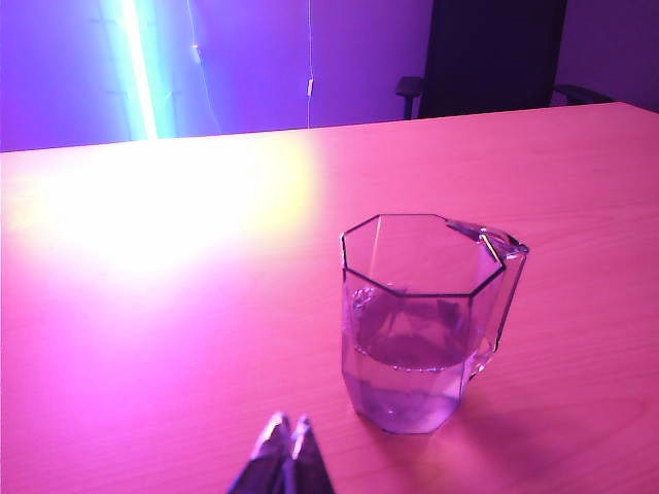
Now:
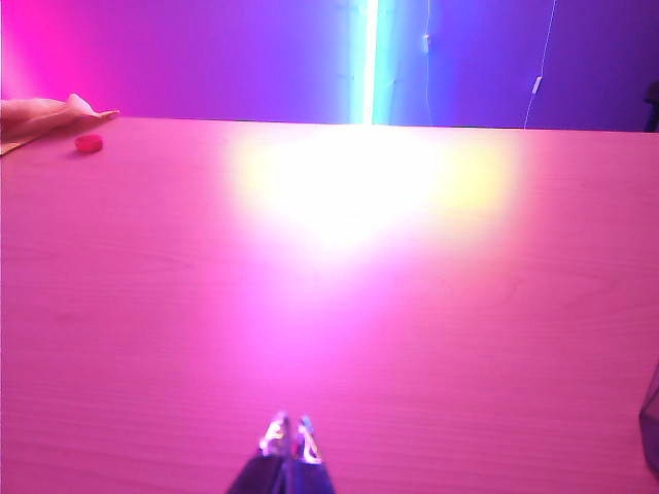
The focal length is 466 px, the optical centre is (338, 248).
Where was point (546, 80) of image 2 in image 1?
[317, 82]
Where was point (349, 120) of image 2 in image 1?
[131, 137]
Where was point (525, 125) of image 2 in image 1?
[309, 124]
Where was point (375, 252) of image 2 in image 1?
[116, 276]
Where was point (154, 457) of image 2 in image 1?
out of view
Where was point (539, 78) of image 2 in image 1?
[311, 81]
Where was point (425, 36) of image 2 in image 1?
[194, 46]
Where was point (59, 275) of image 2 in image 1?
out of view
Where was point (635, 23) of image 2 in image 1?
[380, 25]
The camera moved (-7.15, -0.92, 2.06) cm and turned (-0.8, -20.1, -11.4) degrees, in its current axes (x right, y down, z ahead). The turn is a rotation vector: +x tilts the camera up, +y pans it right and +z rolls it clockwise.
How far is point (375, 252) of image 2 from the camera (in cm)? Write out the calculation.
In image 1: (116, 276)
Lens distortion: small
Without the rotation = (116, 276) rotated by (0.8, 20.1, 11.4) degrees = (293, 242)
Disparity in x = 293 - 375 = -82 px
Pixels from centre = 293 - 338 = -45 px
Depth = (focal length · move right - pixels from centre · move ahead) / disparity = (466 · (-7.15) - (-45) · 2.06) / (-82) = (-3331.9 - (-92.7)) / (-82) = -3239.2 / (-82) = 39.5 cm
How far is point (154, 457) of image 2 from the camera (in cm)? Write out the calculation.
In image 1: out of view, so can't triangulate
Depth ≈ 24.3 cm
